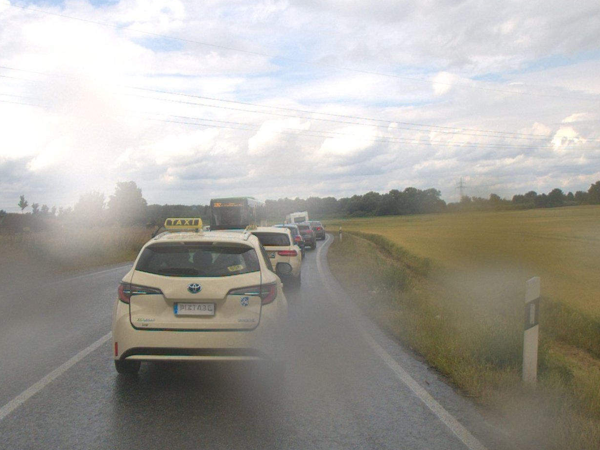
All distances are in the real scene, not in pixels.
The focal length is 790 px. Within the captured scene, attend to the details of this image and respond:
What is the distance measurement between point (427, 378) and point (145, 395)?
290cm

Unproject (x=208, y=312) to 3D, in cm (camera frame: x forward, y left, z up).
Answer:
(718, 83, -76)

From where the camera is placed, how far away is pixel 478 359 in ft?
27.9

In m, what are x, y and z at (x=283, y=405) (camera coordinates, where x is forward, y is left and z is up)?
(7.09, 0.15, -1.54)

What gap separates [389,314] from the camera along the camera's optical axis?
43.2ft

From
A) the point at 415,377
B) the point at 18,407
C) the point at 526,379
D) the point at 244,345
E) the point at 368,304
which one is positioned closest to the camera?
the point at 18,407

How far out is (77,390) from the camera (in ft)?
23.5

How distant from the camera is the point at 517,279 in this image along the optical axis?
2402cm

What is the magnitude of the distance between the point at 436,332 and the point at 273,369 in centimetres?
343

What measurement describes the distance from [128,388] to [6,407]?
1.26 m

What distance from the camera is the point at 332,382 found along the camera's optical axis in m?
7.71

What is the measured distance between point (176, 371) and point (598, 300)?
1346 cm

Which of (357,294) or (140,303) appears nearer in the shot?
(140,303)

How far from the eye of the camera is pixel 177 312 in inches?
279

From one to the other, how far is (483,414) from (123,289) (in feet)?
11.7

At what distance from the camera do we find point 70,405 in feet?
23.1

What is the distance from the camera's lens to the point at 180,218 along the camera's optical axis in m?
8.48

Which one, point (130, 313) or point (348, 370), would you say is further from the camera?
point (348, 370)

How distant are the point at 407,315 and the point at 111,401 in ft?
22.2

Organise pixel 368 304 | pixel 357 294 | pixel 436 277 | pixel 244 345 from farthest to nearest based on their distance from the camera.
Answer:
pixel 436 277
pixel 357 294
pixel 368 304
pixel 244 345

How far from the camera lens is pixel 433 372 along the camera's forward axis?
8503mm

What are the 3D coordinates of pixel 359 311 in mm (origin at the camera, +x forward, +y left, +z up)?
(14319, -1059, -1487)

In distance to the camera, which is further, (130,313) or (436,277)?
(436,277)
